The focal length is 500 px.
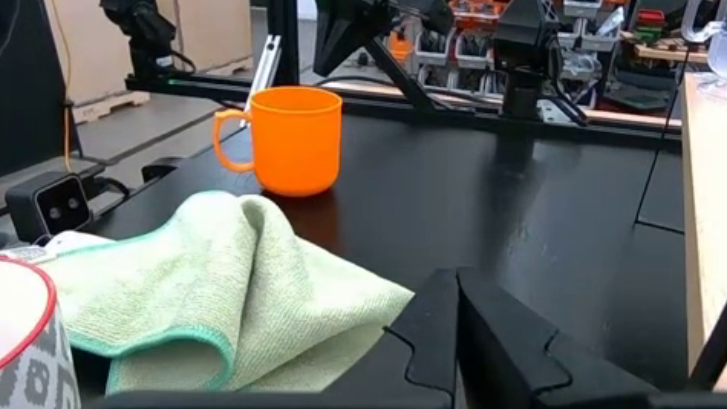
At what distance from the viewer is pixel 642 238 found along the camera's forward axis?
444 mm

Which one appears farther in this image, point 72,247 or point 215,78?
point 215,78

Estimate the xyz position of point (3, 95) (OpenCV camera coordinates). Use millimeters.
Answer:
(-1626, -494, 2372)

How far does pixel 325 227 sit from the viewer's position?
44.8 centimetres

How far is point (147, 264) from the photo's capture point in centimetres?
33.2

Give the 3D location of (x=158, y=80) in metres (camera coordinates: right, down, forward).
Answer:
(-0.333, -0.203, 0.838)

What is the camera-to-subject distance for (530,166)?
594 mm

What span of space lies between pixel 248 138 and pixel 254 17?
359.8 centimetres

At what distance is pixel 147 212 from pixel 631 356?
0.412 meters

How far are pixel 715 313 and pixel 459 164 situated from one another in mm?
480

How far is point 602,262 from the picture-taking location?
0.405 m

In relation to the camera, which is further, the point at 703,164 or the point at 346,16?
the point at 346,16

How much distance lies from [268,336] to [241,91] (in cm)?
61.6

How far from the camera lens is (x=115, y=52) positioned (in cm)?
308.3

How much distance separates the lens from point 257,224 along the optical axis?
11.82 inches

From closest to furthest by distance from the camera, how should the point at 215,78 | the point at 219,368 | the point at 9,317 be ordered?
1. the point at 9,317
2. the point at 219,368
3. the point at 215,78

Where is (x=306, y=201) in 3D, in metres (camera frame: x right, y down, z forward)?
(-0.054, -0.003, 0.493)

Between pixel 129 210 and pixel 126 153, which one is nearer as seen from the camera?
pixel 129 210

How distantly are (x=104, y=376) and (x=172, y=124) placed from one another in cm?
323.8

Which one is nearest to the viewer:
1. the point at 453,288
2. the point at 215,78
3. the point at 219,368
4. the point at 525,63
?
the point at 453,288

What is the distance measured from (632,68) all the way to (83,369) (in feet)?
8.032

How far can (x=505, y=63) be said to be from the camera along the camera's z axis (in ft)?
2.244

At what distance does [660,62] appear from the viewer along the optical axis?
2.106 metres
